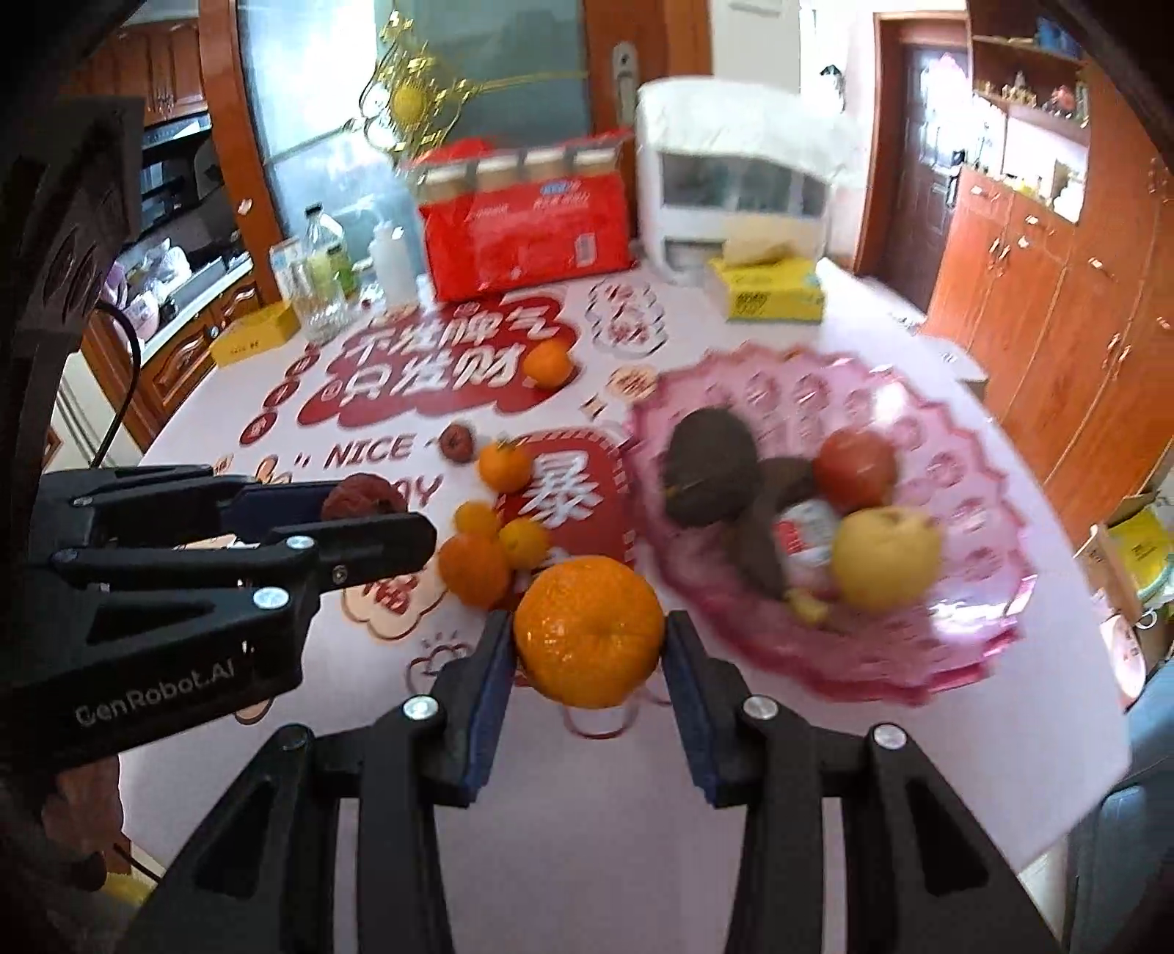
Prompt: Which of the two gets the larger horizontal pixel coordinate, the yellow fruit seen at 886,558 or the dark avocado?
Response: the yellow fruit

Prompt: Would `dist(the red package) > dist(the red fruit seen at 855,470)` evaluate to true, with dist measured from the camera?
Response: yes

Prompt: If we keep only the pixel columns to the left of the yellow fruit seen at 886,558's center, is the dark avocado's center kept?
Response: yes

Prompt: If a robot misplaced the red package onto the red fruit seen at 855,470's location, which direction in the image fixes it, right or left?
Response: left

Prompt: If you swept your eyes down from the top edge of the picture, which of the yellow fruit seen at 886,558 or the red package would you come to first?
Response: the red package

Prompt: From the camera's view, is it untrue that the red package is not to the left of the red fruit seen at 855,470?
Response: yes

